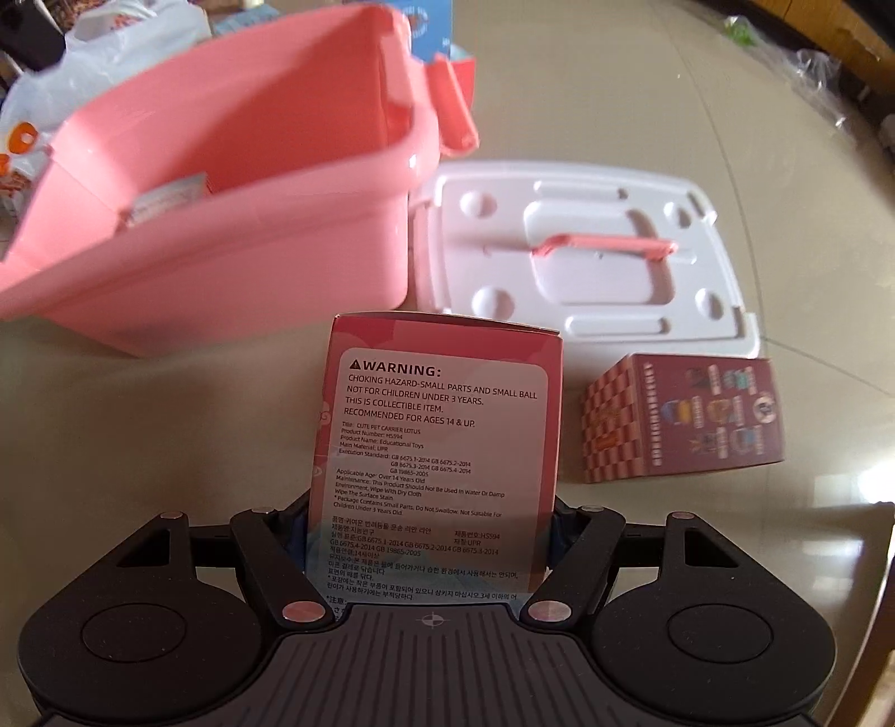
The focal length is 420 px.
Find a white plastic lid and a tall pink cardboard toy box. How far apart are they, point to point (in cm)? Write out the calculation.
White plastic lid: pixel (593, 263), depth ≈ 28.2 cm
Tall pink cardboard toy box: pixel (442, 448), depth ≈ 10.5 cm
Difference in the image plane ≈ 16.1 cm
Depth difference = 28.2 - 10.5 = 17.7 cm
Total distance = √(difference in the image plane² + depth difference²) = √(16.1² + 17.7²) = 23.9 cm
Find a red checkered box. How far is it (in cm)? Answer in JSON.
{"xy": [680, 425], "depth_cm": 18.1}
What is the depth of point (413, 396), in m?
0.11
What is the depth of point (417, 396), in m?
0.11
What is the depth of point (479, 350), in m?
0.11
